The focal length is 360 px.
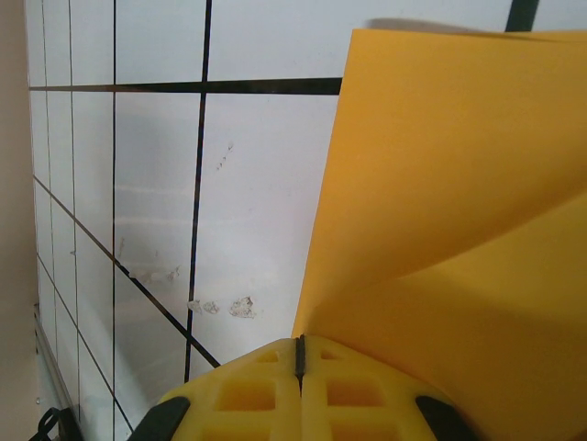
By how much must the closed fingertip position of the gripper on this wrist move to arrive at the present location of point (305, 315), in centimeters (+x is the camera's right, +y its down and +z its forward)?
(0.1, -1.0, 0.2)

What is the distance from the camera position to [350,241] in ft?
0.267

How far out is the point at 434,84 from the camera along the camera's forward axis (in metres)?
0.065

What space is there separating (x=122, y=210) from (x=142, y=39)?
0.297 feet

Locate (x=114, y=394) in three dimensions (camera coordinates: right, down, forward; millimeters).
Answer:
(-124, 117, 248)

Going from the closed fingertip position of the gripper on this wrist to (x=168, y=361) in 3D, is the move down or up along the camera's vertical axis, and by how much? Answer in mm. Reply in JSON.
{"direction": "down", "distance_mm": 31}

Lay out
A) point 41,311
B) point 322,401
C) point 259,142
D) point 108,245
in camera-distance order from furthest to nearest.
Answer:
point 41,311 > point 108,245 > point 259,142 > point 322,401

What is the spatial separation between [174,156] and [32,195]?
425mm

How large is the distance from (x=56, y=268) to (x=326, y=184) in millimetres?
386

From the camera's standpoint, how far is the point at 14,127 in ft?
1.424

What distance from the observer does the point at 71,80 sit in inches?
10.52

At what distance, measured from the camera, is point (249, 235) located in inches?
4.52

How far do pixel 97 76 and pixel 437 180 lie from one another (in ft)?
0.746

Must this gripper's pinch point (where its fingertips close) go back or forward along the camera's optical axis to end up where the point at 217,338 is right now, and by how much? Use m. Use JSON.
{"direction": "forward", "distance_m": 0.042}

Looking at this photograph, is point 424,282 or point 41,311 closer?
point 424,282

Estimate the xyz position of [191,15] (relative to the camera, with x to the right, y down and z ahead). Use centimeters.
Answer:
(-3.7, -7.6, 13.1)

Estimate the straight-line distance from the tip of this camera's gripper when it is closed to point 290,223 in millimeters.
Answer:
35

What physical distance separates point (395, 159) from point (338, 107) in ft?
0.064

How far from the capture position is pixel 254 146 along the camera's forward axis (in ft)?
0.359

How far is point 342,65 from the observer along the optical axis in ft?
0.272

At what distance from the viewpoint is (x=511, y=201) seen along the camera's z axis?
0.057 m

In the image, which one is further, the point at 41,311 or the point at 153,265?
the point at 41,311

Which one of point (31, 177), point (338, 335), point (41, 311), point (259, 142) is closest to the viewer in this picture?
point (338, 335)

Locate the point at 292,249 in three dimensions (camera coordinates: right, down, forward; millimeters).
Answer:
(0, 7, 101)

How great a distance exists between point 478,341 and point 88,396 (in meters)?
0.346

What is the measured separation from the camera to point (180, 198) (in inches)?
5.85

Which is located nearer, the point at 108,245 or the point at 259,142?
the point at 259,142
